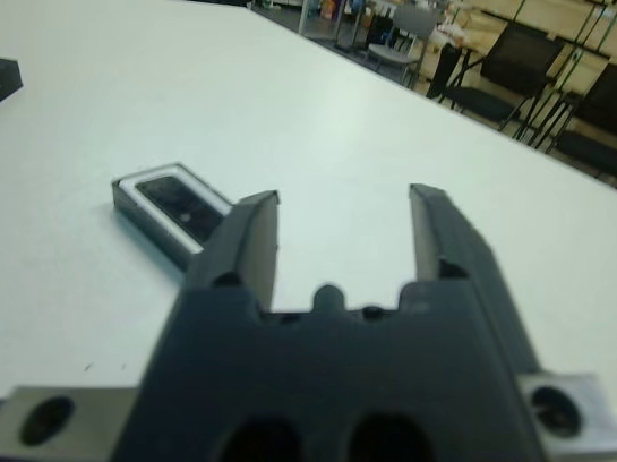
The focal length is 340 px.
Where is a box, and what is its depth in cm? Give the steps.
Pixel: (135, 187)
Endpoints: (143, 232), (195, 176)
Apparent size = sqrt((195 - 143)^2 + (232 - 176)^2) = 76 px
Actual size ≈ 5.1 cm
Distance = focal length * actual size / apparent size = 340 * 5.1 / 76 = 22.8 cm
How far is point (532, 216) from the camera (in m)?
0.375
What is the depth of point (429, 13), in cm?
236.1
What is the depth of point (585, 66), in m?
2.077
